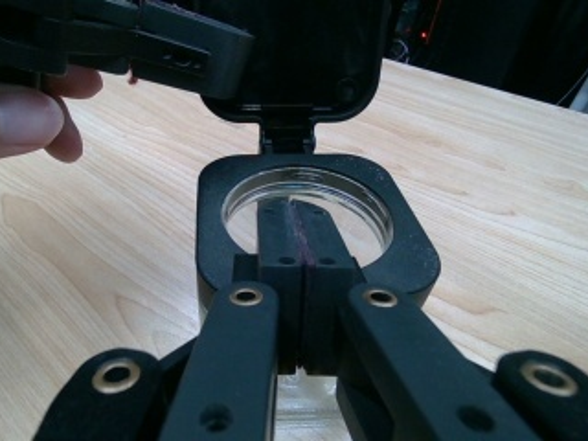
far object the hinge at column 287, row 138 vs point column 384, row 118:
point column 384, row 118
